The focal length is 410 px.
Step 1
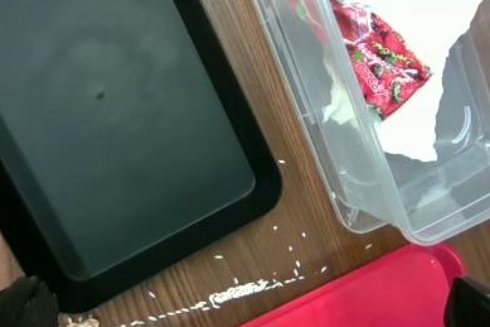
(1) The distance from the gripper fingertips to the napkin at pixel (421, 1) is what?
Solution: Estimated at 32.2 cm.
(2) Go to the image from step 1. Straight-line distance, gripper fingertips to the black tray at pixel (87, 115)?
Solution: I estimate 25.4 cm.
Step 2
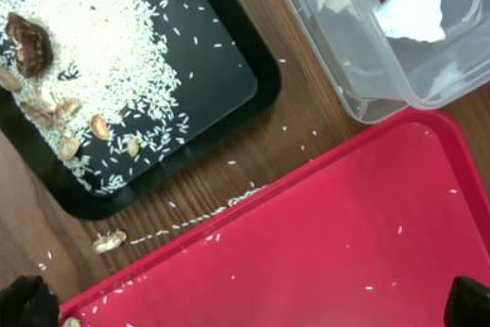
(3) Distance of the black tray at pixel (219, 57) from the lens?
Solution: Estimated at 33.5 cm.
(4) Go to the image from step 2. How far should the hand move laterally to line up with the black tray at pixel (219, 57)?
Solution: It comes to 2.5 cm to the left.
